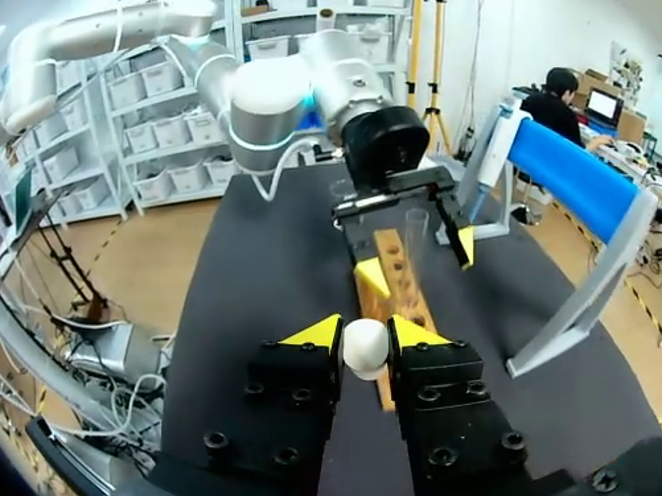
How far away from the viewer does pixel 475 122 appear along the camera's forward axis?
231.6cm

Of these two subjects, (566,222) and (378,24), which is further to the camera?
(566,222)

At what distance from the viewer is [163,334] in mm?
1253

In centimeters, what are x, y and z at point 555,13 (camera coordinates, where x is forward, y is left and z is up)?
(137.9, -231.6, 246.0)

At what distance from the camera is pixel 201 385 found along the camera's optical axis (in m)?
0.327

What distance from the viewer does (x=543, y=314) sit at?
343mm

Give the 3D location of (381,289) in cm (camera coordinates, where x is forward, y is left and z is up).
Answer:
(24.1, -4.3, -3.7)

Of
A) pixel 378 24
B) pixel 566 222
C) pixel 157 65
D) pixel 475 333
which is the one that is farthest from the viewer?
pixel 566 222

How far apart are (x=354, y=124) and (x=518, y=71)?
9.823 feet

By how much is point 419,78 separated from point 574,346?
240.0cm

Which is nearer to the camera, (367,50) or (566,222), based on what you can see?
(367,50)

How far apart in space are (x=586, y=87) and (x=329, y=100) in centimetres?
330.4

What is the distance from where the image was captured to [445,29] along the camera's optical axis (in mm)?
1708

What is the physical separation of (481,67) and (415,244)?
2727mm

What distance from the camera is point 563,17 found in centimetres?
138.1

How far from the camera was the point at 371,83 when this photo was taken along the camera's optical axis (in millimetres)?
289

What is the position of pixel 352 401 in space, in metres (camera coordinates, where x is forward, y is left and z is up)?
(0.307, -0.020, -0.191)

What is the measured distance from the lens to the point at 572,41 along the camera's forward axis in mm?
1547

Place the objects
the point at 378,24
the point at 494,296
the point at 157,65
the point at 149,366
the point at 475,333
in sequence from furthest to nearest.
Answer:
the point at 157,65 > the point at 378,24 > the point at 149,366 > the point at 494,296 > the point at 475,333

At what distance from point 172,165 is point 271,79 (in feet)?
7.684

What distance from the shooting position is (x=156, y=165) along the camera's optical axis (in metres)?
2.134

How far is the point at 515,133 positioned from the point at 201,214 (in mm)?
2196

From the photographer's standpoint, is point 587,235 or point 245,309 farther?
point 587,235
